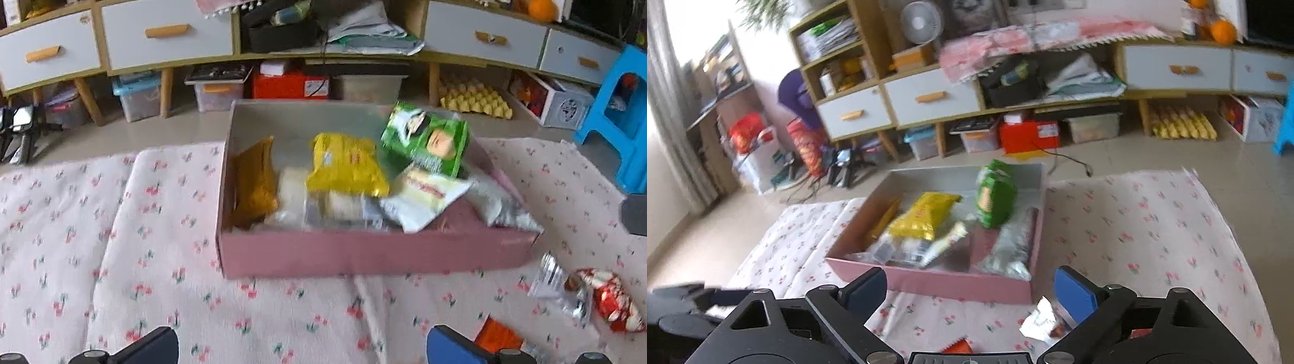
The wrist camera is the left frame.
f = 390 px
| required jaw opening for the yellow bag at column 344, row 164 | 5.6 cm |
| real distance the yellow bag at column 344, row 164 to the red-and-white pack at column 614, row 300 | 26.4 cm |
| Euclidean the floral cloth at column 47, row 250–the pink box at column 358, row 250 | 26.6 cm |
